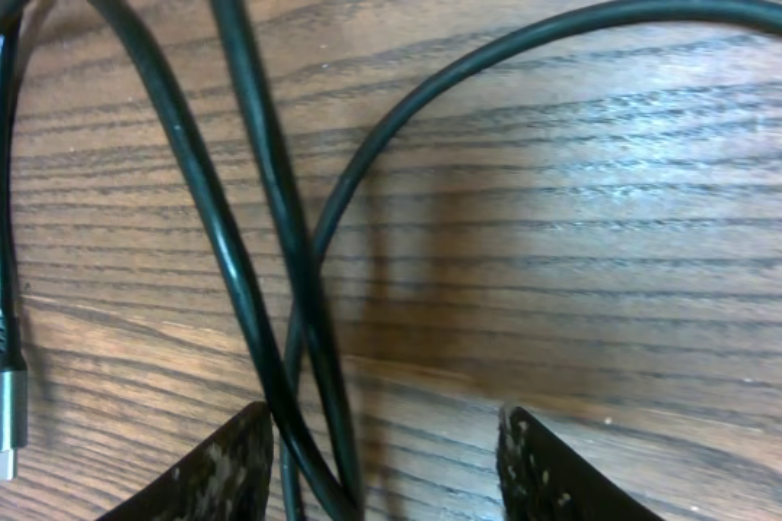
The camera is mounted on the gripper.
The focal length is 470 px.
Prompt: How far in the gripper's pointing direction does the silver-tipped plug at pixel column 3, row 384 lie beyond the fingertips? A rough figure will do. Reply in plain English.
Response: Moving straight along its axis, the tool tip reaches the level of the silver-tipped plug at pixel column 3, row 384 after 3 cm.

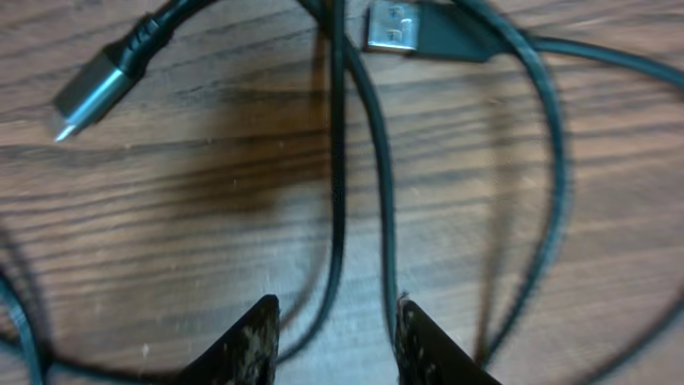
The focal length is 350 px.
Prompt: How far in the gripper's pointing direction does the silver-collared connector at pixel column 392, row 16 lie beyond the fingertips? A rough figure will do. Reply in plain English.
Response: Moving straight along its axis, the tool tip reaches the level of the silver-collared connector at pixel column 392, row 16 after 4 cm.

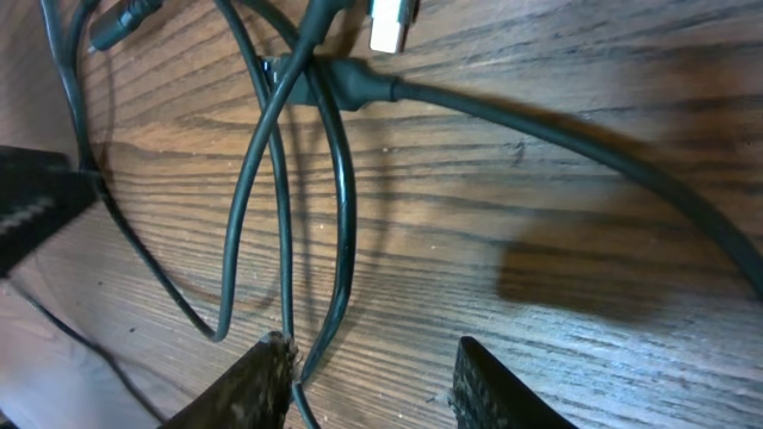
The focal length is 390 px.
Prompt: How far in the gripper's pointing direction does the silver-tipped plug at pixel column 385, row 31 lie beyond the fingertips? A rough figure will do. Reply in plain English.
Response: Moving straight along its axis, the tool tip reaches the level of the silver-tipped plug at pixel column 385, row 31 after 4 cm.

